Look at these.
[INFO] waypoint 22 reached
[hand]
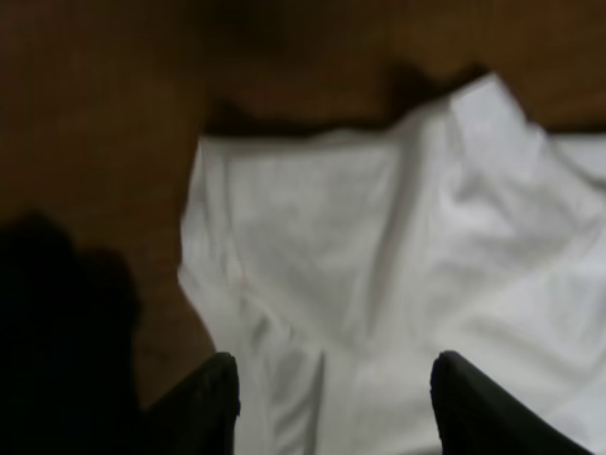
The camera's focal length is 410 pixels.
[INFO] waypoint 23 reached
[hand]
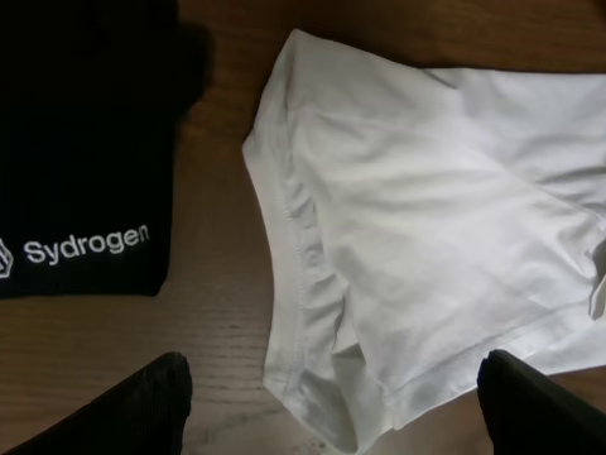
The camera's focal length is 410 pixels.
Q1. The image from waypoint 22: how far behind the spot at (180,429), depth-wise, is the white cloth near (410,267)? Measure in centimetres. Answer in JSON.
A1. {"answer_cm": 15.4}

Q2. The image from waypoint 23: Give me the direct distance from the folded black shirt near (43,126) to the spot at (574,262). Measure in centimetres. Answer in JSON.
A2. {"answer_cm": 35.1}

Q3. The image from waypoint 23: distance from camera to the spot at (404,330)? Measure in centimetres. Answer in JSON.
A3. {"answer_cm": 27.9}

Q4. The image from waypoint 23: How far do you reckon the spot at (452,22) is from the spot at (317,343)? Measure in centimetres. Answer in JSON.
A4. {"answer_cm": 23.8}

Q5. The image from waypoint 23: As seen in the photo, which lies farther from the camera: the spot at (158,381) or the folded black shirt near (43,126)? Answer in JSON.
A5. {"answer": "folded black shirt near (43,126)"}

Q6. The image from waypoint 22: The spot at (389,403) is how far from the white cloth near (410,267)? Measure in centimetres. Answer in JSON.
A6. {"answer_cm": 8.3}

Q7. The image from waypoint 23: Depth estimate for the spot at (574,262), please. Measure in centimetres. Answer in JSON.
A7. {"answer_cm": 28.2}

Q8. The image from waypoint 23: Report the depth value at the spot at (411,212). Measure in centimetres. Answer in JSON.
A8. {"answer_cm": 27.5}

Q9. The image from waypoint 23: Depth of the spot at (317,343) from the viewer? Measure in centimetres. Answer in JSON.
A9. {"answer_cm": 27.9}

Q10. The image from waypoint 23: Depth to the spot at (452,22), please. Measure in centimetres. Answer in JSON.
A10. {"answer_cm": 27.3}

